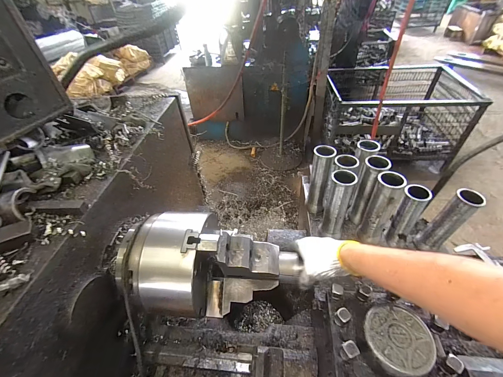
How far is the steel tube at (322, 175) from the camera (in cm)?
63.4
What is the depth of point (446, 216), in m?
0.550
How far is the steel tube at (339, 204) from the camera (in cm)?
56.3
